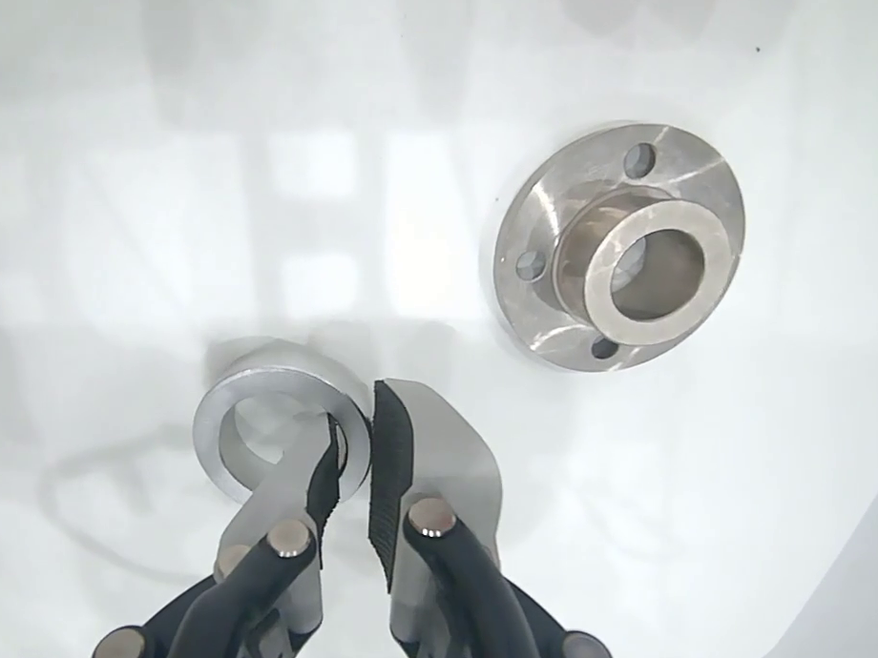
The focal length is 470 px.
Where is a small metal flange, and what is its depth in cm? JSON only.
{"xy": [618, 246], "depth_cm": 9.3}
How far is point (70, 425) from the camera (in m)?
0.15
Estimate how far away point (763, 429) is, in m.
0.14
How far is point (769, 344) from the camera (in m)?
0.12
